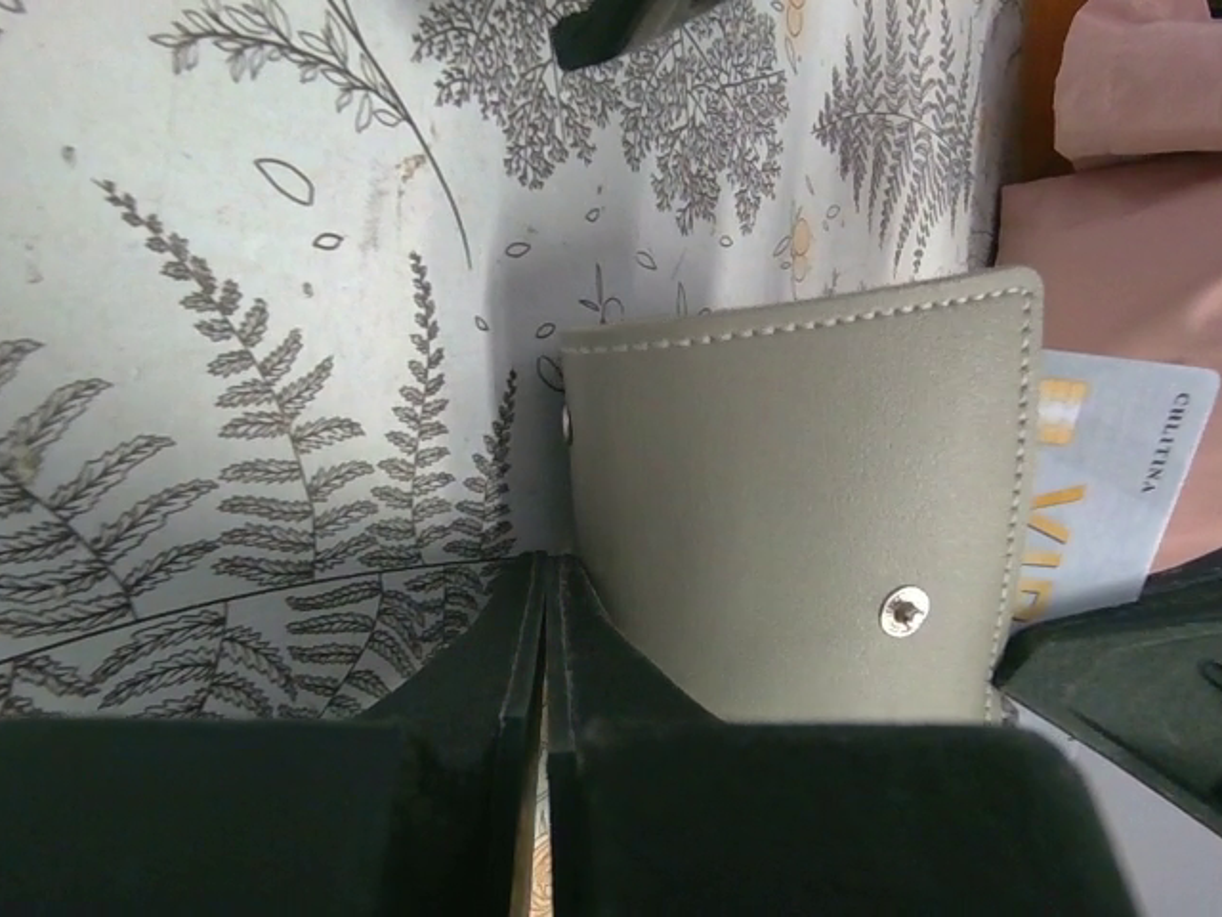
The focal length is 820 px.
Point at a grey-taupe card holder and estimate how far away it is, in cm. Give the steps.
Position in the image: (800, 447)
Edges: (575, 495), (1026, 495)
Size in the image = 1026 - 575 = 451 px
Physical size ≈ 7.3 cm
Distance = focal length * physical size / size in the image = 820 * 7.3 / 451 = 13.3 cm
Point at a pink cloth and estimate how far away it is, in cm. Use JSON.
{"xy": [1194, 253], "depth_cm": 29.8}
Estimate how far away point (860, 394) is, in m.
0.120
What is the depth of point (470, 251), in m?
0.129
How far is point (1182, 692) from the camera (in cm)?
14.8
